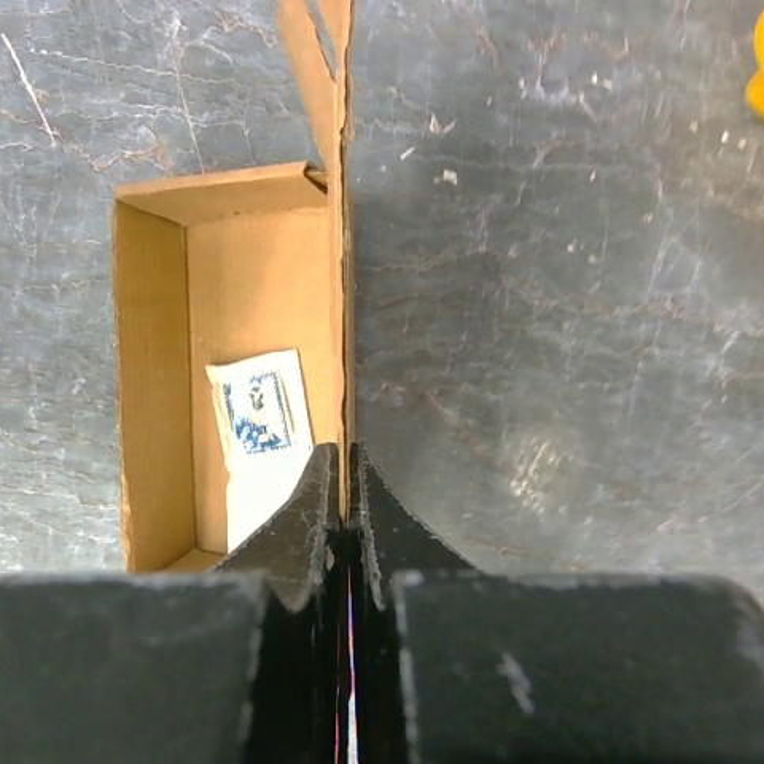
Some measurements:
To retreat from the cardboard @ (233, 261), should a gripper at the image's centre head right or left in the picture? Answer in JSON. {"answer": "right"}
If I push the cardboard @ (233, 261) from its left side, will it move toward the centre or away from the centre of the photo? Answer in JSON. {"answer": "toward the centre"}
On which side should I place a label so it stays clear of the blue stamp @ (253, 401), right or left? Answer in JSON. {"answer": "right"}
